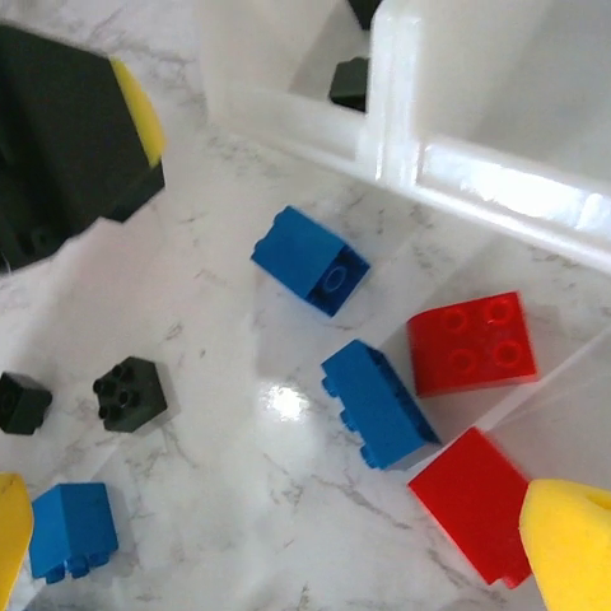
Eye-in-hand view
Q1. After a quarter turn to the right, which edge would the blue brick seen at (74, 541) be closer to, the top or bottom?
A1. top

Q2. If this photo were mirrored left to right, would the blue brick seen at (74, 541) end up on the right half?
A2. yes

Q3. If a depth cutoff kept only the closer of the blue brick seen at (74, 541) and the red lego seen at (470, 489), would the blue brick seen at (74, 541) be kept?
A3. no

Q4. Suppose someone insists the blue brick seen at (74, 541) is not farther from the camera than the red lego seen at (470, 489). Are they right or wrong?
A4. wrong

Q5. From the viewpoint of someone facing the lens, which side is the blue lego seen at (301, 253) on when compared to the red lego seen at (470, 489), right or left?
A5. right

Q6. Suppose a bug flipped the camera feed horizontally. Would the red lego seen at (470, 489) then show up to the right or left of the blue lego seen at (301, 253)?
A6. left

